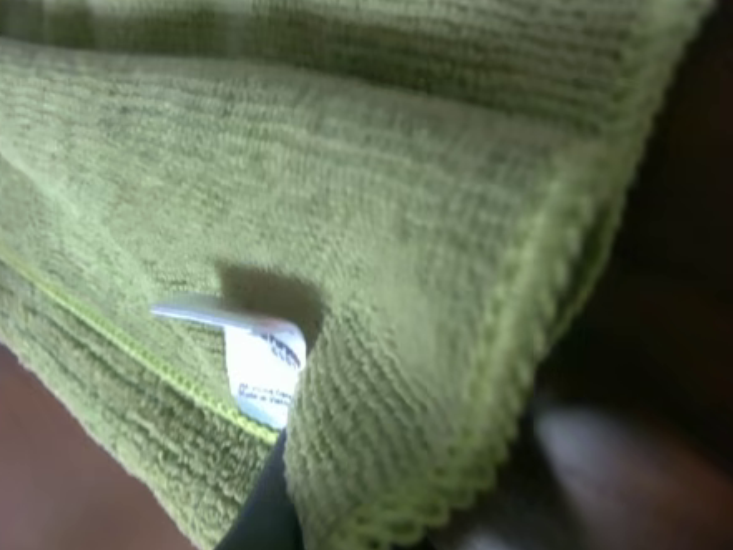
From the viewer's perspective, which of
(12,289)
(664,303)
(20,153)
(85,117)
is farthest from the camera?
(12,289)

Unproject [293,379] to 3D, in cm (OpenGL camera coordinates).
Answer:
(-1.4, -1.9, -10.0)

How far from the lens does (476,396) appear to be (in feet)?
0.233

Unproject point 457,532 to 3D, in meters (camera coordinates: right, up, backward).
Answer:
(0.015, -0.042, -0.091)

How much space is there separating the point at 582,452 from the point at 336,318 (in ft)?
0.130

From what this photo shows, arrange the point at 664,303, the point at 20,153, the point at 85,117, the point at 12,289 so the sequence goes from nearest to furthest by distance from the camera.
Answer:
the point at 664,303, the point at 85,117, the point at 20,153, the point at 12,289

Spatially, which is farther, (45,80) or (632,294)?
(45,80)

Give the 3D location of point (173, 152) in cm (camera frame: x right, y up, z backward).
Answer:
(-3.7, 2.3, -9.9)

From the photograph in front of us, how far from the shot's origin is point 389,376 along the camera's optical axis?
3.11 inches

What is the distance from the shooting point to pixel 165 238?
0.112 meters

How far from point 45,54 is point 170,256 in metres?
0.061

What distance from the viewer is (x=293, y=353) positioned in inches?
3.84

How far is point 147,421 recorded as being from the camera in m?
0.137

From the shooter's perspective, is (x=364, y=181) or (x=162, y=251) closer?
(x=364, y=181)

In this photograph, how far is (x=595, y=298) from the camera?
71 mm

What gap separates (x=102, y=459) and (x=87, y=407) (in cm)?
3.7

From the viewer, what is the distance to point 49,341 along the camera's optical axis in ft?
0.537

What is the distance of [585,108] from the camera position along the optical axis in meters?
0.066

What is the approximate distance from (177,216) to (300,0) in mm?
47

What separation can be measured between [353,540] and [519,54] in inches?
2.50

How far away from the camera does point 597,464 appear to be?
75 mm

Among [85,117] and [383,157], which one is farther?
[85,117]
